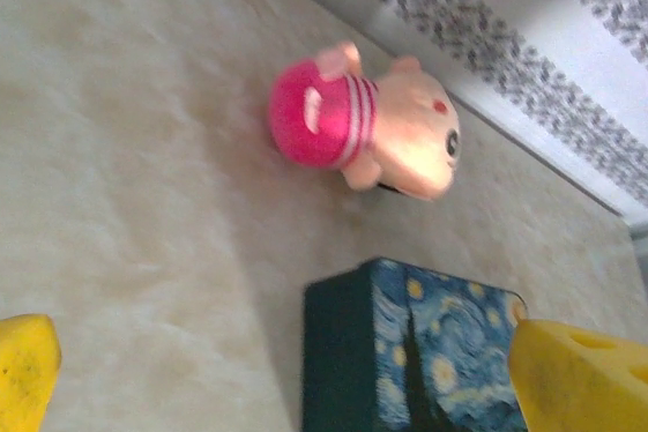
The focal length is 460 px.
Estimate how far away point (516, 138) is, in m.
0.644
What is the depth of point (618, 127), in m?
0.606
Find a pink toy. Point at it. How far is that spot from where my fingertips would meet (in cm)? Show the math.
Where the fingertips would meet: at (283, 340), depth ≈ 9.4 cm
Pink toy: at (369, 131), depth ≈ 35.7 cm
Forward = object depth - fingertip depth = 35.7 - 9.4 = 26.3 cm
Right of the fingertips ≈ 6.9 cm
Down from the fingertips ≈ -6.8 cm
Straight-line distance = sqrt(forward^2 + right^2 + down^2) = sqrt(26.3^2 + 6.9^2 + (-6.8)^2) = 28.0 cm
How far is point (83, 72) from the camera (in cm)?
31.1
